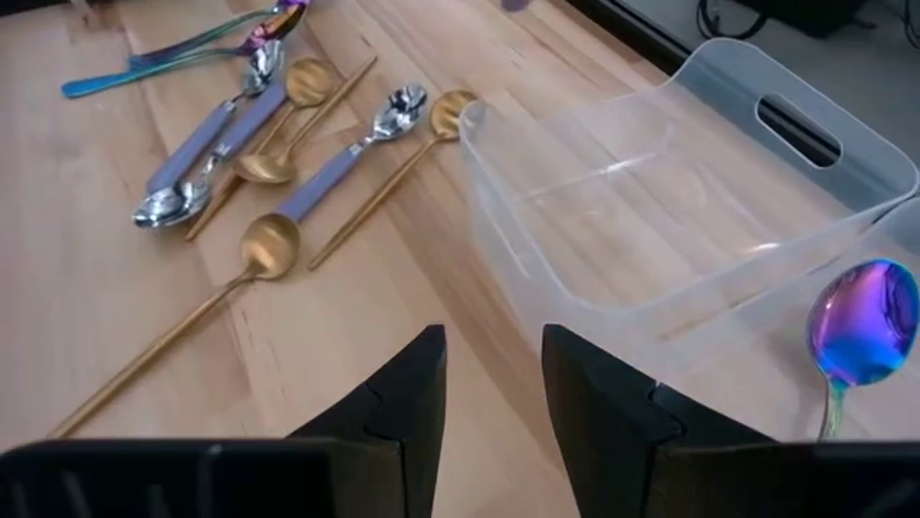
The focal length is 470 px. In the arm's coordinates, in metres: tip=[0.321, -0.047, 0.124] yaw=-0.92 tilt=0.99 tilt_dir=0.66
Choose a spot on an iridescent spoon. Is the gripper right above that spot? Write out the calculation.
Iridescent spoon: pixel (276, 28)
Going straight down, the gripper lands at: (482, 470)
Offset right in the image ~ -0.168 m
Offset up in the image ~ 0.345 m
Image right, in the arm's axes = (cos(yaw), sin(yaw)) = (cos(-0.92), sin(-0.92)) = (0.606, -0.796)
Image up, in the arm's axes = (-sin(yaw), cos(yaw)) = (0.796, 0.606)
Move = offset right * image right + offset up * image up = -0.168 * (0.606, -0.796) + 0.345 * (0.796, 0.606) = (0.173, 0.343) m
New position = tip + move = (0.321, -0.047) + (0.173, 0.343) = (0.494, 0.296) m
Length of the move = sqrt(0.173**2 + 0.343**2) = 0.384 m
Lined up (within 0.02 m)? 0.384 >= 0.02, so no
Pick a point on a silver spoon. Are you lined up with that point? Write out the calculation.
Silver spoon: pixel (161, 210)
Going straight down, the gripper lands at: (482, 470)
Offset right in the image ~ -0.192 m
Offset up in the image ~ 0.141 m
Image right, in the arm's axes = (cos(yaw), sin(yaw)) = (cos(-0.92), sin(-0.92)) = (0.606, -0.796)
Image up, in the arm's axes = (-sin(yaw), cos(yaw)) = (0.796, 0.606)
Move = offset right * image right + offset up * image up = -0.192 * (0.606, -0.796) + 0.141 * (0.796, 0.606) = (-0.004, 0.238) m
New position = tip + move = (0.321, -0.047) + (-0.004, 0.238) = (0.317, 0.191) m
Length of the move = sqrt((-0.004)**2 + 0.238**2) = 0.238 m
Lined up (within 0.02 m)? 0.238 >= 0.02, so no
